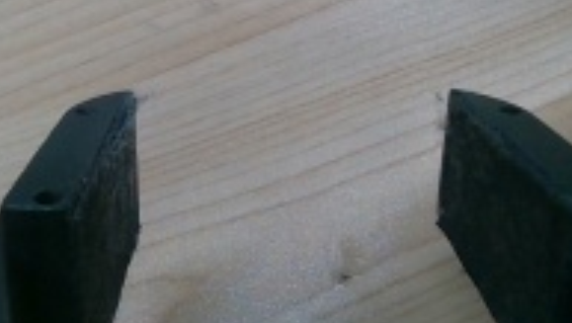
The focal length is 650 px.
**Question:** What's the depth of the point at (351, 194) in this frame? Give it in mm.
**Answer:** 141 mm.

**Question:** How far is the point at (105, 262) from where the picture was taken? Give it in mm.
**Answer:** 83 mm.

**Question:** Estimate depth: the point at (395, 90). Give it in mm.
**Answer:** 155 mm.

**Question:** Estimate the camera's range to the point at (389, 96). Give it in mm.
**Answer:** 155 mm.

